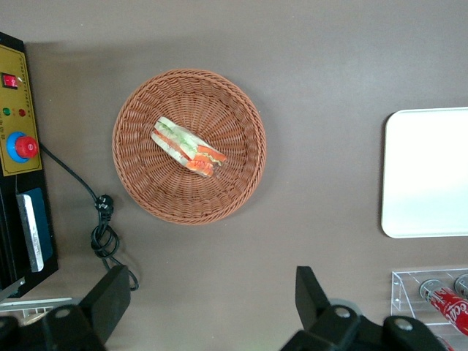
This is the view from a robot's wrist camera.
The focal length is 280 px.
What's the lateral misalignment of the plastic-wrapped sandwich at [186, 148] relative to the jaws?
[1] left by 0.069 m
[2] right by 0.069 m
[1]
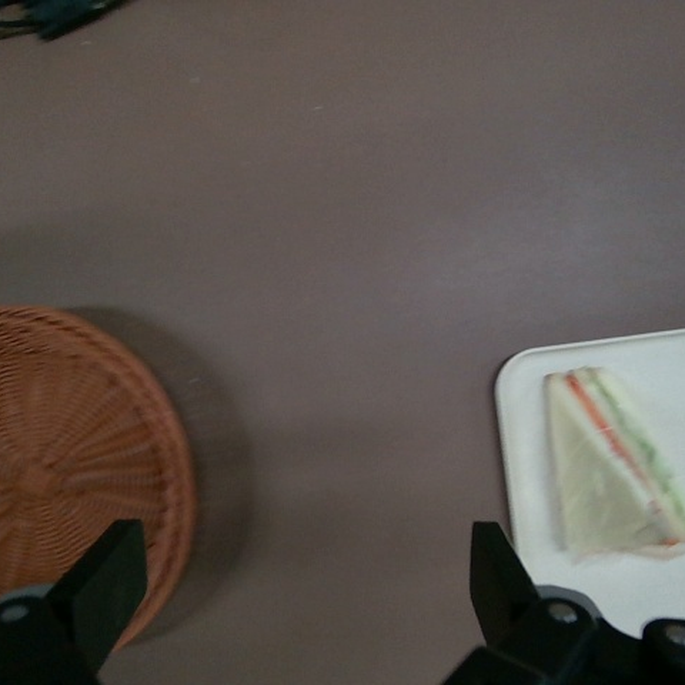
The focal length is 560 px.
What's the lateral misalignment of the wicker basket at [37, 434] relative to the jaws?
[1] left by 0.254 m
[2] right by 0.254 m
[1]
